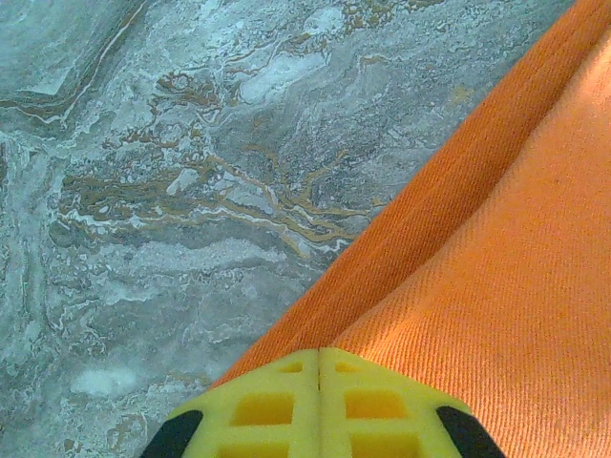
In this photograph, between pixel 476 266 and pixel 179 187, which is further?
pixel 179 187

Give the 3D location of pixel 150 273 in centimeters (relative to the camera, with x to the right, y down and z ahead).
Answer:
(-7.2, 2.0, 16.7)

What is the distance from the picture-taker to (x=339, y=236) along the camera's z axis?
0.153m

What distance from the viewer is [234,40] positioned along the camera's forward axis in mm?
167

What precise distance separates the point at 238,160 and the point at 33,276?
0.115 meters

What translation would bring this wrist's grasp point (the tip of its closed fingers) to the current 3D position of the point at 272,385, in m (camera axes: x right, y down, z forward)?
(-0.009, -0.005, -0.021)

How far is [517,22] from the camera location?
0.146 metres

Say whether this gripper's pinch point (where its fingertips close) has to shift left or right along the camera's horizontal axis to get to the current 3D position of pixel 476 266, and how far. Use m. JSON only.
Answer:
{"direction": "right", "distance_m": 0.057}

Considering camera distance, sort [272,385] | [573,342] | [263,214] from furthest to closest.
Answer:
[263,214] > [573,342] > [272,385]

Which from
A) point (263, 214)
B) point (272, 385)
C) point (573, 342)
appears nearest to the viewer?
point (272, 385)

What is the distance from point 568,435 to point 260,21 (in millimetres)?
197

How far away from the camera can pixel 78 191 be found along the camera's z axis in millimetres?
176

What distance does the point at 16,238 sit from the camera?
0.181 m

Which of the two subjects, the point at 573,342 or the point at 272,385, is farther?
the point at 573,342

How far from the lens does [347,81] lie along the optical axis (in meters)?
0.157

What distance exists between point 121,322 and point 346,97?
14.0 cm

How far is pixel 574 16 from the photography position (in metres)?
0.139

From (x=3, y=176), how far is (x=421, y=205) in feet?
0.658

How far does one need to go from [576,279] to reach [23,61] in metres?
0.265

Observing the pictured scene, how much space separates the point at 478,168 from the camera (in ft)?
0.454

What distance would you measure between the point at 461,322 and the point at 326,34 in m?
0.128

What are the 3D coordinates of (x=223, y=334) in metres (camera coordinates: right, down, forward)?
(-0.037, 0.045, 0.159)

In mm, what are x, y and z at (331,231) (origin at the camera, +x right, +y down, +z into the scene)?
(9, 1, 154)

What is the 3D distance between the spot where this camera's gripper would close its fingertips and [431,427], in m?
0.040

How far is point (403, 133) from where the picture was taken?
15.1 cm

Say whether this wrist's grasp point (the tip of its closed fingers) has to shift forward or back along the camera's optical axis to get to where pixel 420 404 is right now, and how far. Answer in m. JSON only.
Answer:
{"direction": "back", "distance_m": 0.029}
